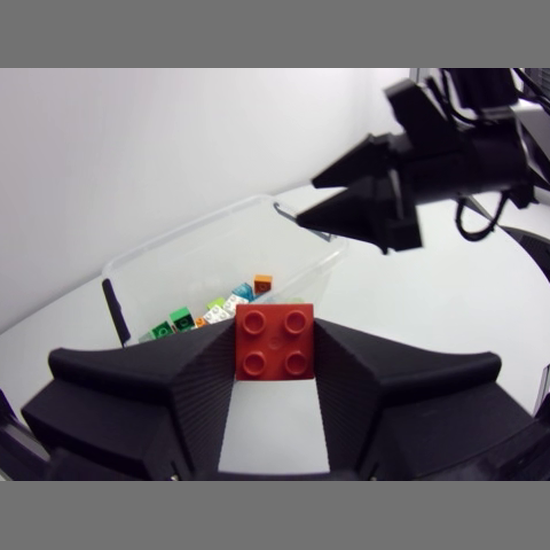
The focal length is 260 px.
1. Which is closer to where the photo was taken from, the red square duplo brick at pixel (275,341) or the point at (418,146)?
red square duplo brick at pixel (275,341)
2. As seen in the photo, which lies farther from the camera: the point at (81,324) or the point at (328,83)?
point at (328,83)
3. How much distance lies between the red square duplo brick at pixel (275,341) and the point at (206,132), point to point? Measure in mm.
598
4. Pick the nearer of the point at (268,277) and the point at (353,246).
point at (268,277)
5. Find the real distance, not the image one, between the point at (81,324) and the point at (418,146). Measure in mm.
612
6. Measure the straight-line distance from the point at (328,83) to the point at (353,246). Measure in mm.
563
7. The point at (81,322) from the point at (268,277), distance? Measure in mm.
409
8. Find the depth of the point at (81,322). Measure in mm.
432
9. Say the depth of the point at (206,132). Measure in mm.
544
